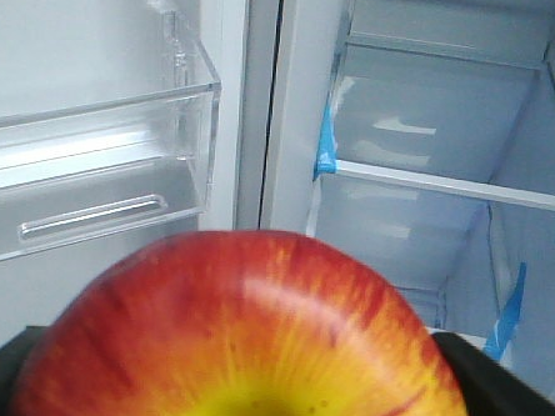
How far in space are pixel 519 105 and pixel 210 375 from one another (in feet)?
3.012

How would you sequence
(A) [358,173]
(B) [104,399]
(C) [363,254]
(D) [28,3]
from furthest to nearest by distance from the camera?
(C) [363,254]
(A) [358,173]
(D) [28,3]
(B) [104,399]

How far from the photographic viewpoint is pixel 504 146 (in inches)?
37.28

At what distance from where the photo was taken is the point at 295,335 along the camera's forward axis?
88 mm

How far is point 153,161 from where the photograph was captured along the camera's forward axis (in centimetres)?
35.4

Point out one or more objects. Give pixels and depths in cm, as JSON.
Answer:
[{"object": "fridge", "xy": [434, 103], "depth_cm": 93.1}, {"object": "red apple", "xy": [240, 389], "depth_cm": 8.5}]

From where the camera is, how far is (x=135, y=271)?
9.2cm

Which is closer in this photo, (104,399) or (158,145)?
(104,399)

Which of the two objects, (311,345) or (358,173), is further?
(358,173)

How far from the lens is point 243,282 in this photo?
8.9cm

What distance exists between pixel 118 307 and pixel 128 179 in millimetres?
262

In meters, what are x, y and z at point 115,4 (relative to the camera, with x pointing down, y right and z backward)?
(-0.106, -0.084, -0.325)

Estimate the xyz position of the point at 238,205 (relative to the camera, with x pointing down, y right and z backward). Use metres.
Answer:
(-0.002, -0.029, -0.471)

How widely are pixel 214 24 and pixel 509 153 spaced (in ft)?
2.349

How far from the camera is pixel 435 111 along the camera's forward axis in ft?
3.072

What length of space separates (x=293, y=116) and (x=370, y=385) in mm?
412

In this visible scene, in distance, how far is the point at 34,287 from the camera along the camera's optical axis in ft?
1.399

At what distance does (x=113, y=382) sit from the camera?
0.272 ft
